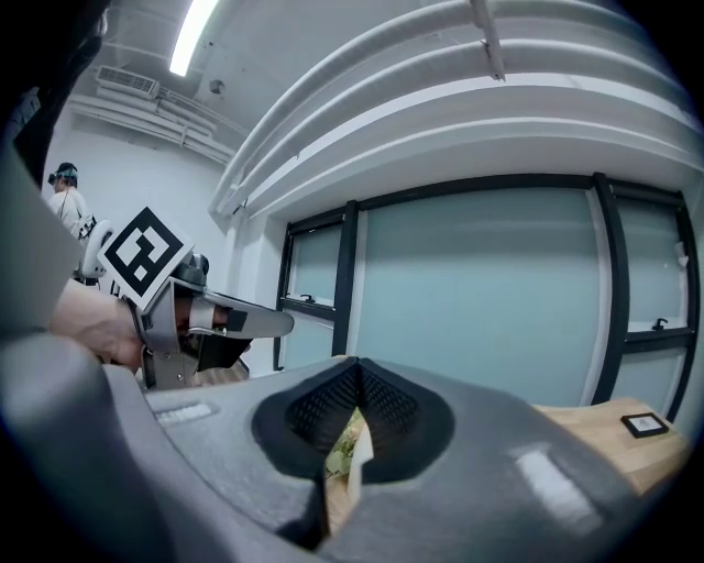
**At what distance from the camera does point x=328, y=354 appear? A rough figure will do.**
approx. 1.34 meters

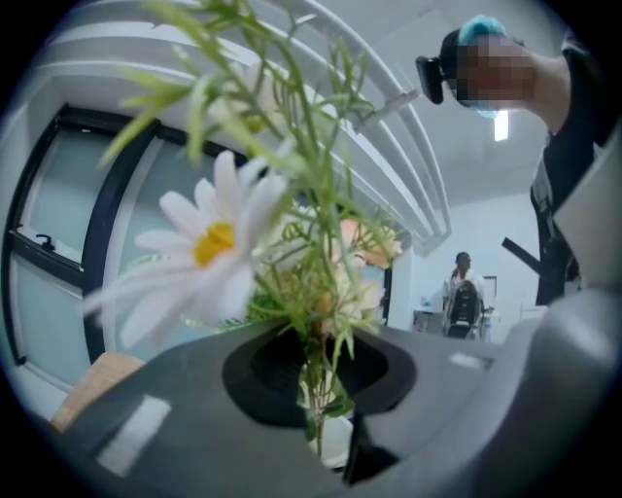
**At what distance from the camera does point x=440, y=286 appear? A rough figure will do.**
approx. 2.09 meters

